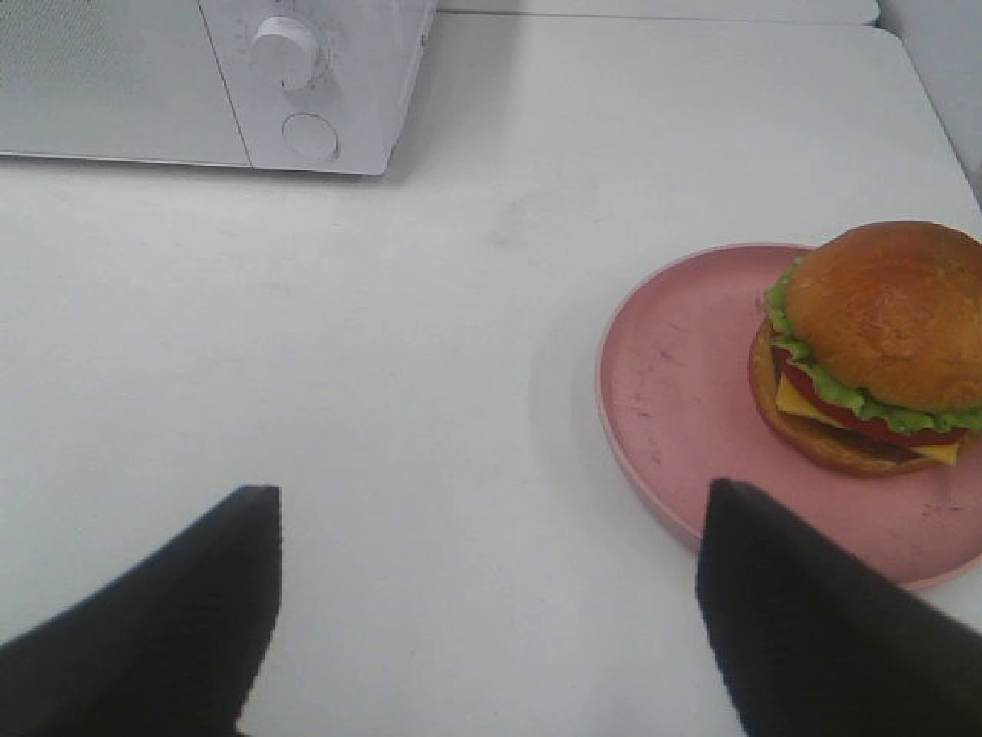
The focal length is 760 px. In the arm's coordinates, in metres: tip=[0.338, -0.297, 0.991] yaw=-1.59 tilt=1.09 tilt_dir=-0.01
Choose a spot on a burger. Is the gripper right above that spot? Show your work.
Burger: at (876, 346)
Spot straight below the gripper: below the picture
Offset right in the picture ≈ 0.164 m
Offset up in the picture ≈ 0.156 m
Picture right, in the arm's axes = (cos(yaw), sin(yaw)) = (cos(-1.59), sin(-1.59)) = (-0.019, -1.000)
Picture up, in the arm's axes = (-sin(yaw), cos(yaw)) = (1.000, -0.019)
Move = offset right × picture right + offset up × picture up = 0.164 × (-0.019, -1.000) + 0.156 × (1.000, -0.019) = (0.153, -0.167) m
Goal = tip + move = (0.338, -0.297) + (0.153, -0.167) = (0.491, -0.464) m
Distance to move = √(0.153² + (-0.167)²) = 0.226 m
Lined up (within 0.02 m)? 0.226 ≥ 0.02, so no
